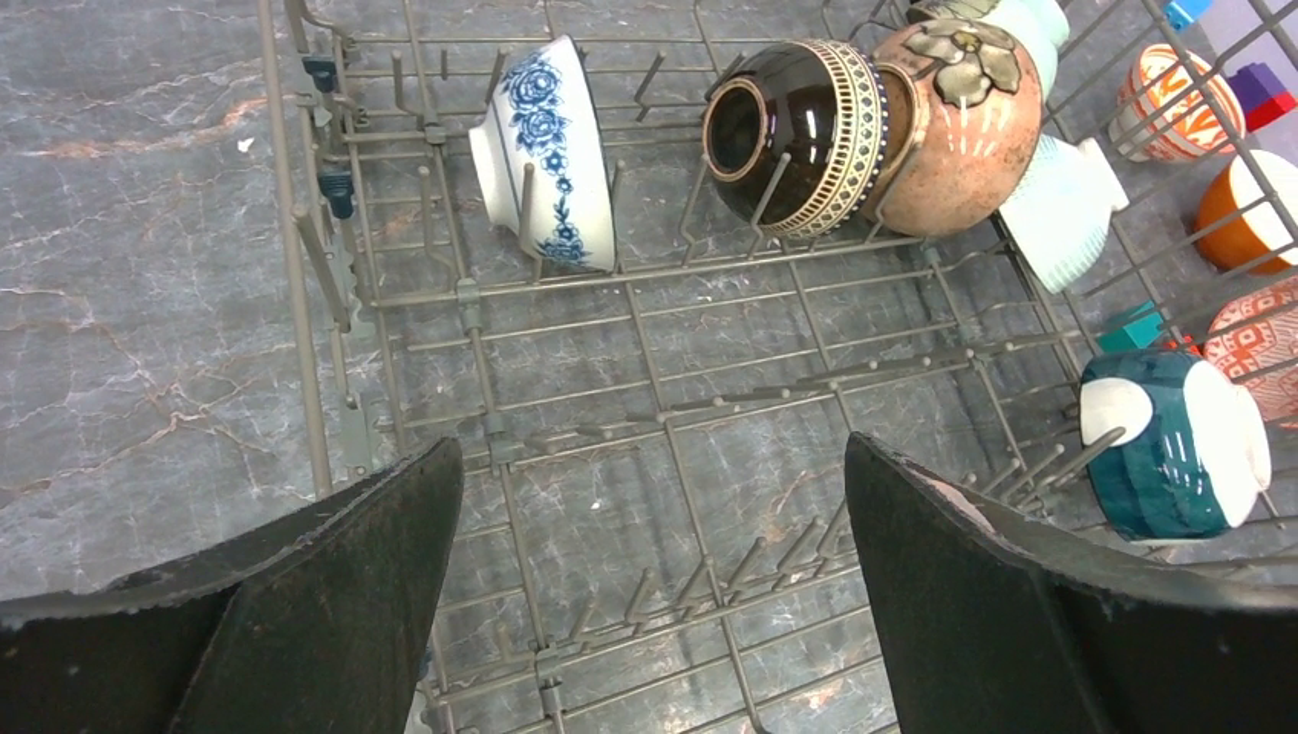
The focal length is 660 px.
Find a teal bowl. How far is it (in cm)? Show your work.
Position in the image: (1182, 473)
Opposite edges: (1165, 350), (1186, 540)
Apparent size = sqrt((1186 - 1165)^2 + (540 - 350)^2) = 191 px
Real size: about 10.2 cm
Distance from the camera = focal length * real size / apparent size = 660 * 10.2 / 191 = 35.2 cm
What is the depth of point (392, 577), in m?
0.109
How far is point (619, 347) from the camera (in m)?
0.400
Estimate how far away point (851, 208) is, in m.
0.360
